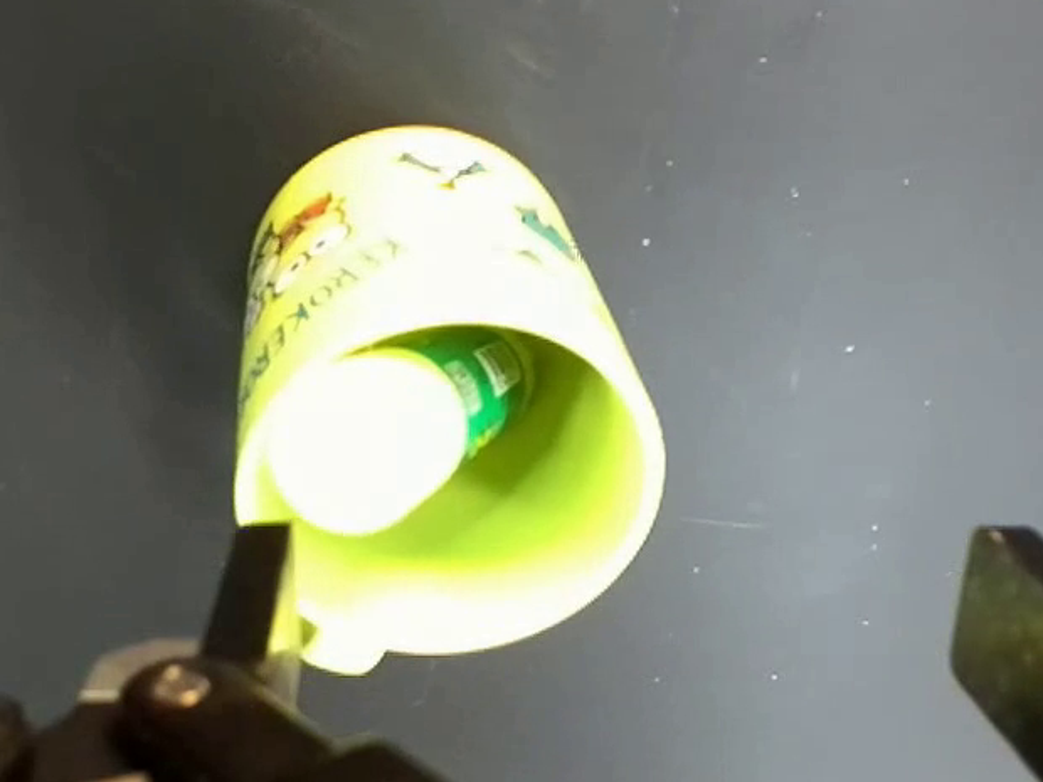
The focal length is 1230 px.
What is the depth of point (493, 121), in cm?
30.2
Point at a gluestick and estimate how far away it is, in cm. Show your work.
Position in the image: (372, 441)
Edges: (379, 345), (429, 498)
Apparent span = √((429 − 379)² + (498 − 345)²) = 161 px
True span ≈ 3.0 cm
Distance from the camera = focal length × true span / apparent span = 1230 × 3.0 / 161 = 22.9 cm
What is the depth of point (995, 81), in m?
0.31
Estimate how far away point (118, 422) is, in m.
0.34
